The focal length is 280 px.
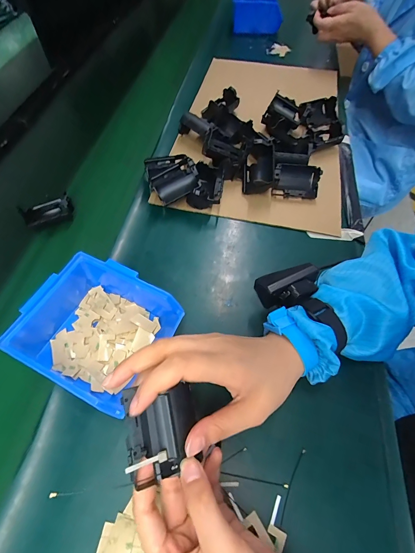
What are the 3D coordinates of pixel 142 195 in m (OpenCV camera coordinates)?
(-0.105, -0.131, 0.455)

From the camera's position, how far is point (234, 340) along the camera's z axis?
24.7 centimetres

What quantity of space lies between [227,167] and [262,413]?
0.367 metres

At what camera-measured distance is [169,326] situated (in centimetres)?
32.2

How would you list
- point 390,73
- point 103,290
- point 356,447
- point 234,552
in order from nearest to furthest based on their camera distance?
point 234,552
point 356,447
point 103,290
point 390,73

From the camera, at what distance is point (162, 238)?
41.7 cm

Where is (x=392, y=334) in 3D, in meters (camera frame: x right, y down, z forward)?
(0.188, 0.058, 0.286)

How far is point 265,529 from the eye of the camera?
24.7 cm

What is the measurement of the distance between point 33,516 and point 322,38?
37.43 inches

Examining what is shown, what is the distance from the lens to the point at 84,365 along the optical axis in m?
0.307

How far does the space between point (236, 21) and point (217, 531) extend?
1132mm

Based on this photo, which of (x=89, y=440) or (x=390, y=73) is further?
(x=390, y=73)

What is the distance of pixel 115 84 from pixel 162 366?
1.464 m

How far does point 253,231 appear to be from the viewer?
16.76 inches

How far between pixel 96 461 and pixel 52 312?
0.168 metres

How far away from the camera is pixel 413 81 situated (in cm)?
56.4

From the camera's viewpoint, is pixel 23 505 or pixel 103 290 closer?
pixel 23 505

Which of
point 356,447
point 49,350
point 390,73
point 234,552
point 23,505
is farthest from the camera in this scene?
point 390,73

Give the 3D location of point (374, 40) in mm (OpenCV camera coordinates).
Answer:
(375, -531, 634)

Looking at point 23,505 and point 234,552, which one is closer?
point 234,552

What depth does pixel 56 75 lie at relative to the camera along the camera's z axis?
2.241 ft

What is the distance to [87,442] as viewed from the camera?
0.904 ft

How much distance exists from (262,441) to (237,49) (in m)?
0.986
